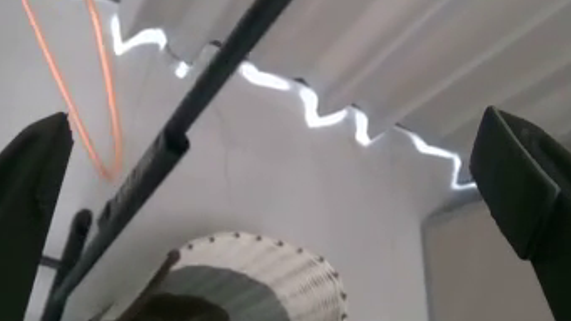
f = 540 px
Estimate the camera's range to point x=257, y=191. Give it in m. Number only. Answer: 1.5
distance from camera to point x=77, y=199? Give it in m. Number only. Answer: 1.2
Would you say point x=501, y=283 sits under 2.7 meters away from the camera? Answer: yes
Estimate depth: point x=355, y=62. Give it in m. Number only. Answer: 1.5
